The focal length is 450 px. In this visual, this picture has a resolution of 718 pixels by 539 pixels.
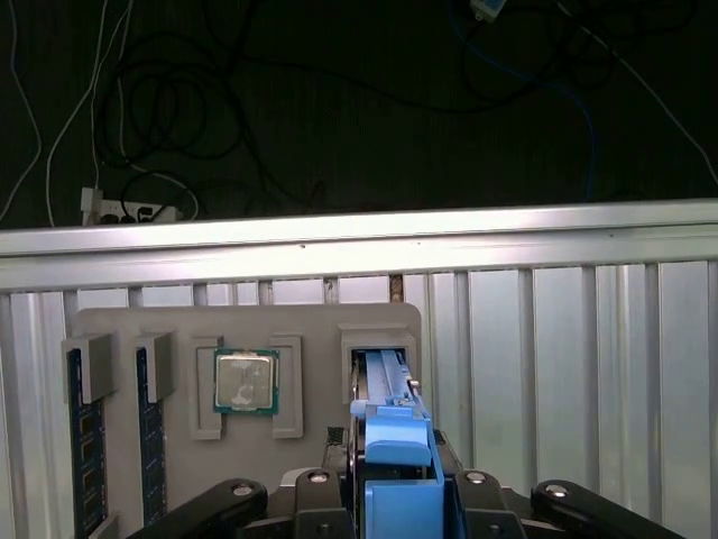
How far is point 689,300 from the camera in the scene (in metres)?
0.281

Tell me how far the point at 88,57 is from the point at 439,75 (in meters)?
0.875

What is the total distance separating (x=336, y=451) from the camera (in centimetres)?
12.9

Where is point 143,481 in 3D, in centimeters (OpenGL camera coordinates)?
(-12.1, -11.5, -24.6)

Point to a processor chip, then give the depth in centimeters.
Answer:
(245, 383), 25.2 centimeters

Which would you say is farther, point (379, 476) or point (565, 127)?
point (565, 127)

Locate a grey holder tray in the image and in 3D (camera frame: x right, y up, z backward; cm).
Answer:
(169, 320), at (-11.2, -2.7, -26.2)

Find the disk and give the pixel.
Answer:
(387, 387)

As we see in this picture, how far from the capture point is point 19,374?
272 mm

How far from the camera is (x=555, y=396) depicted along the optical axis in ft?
0.922

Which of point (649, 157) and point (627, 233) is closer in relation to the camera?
point (627, 233)

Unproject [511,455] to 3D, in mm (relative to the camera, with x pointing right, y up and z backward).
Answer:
(97, -115, -282)

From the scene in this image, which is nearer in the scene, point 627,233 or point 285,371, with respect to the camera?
point 285,371

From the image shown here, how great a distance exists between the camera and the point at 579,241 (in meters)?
0.276

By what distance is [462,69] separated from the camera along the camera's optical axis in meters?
1.109

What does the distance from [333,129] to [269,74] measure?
0.208 metres

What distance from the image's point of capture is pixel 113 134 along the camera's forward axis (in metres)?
1.096

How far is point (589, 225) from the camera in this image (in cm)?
27.5

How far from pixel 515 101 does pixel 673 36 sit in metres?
0.438

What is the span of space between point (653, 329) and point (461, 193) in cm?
88.1
